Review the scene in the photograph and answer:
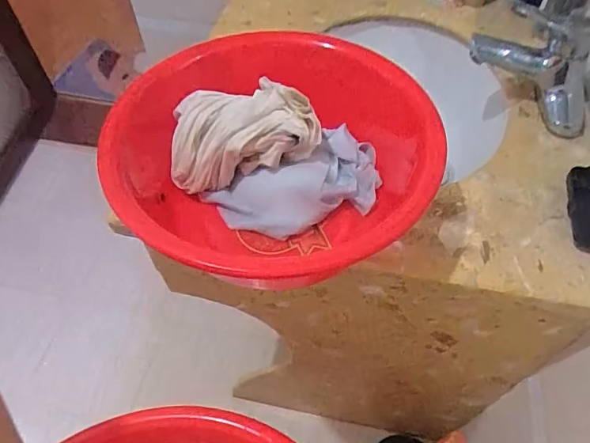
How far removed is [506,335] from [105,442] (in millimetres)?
546

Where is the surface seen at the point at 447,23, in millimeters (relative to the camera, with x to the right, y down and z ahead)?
(270, -351, 808)

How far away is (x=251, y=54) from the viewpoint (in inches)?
21.39

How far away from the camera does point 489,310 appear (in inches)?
21.72

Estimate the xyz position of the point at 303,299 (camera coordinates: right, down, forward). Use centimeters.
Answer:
(1.2, 10.8, 63.3)

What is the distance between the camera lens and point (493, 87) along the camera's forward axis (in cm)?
73.2

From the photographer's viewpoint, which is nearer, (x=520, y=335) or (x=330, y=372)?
(x=520, y=335)

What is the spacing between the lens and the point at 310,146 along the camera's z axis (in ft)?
1.62

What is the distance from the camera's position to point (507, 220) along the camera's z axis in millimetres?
521

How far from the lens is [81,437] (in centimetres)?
59.9

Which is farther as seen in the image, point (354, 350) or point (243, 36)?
point (354, 350)

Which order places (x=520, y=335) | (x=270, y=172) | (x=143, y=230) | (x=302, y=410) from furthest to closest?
(x=302, y=410) > (x=520, y=335) > (x=270, y=172) > (x=143, y=230)

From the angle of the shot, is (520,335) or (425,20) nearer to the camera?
(520,335)

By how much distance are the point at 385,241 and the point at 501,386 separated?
518 mm

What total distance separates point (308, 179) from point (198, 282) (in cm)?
25.5

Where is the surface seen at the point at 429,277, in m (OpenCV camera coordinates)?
(0.140, 0.058, 0.476)

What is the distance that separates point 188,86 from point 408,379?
2.004ft

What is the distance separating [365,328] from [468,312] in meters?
0.16

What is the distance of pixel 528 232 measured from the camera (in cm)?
51.1

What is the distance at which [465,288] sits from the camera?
472 mm

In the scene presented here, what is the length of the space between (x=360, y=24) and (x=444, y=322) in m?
0.54

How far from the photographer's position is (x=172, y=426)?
60.7 centimetres

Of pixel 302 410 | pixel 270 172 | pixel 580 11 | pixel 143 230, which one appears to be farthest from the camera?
pixel 302 410
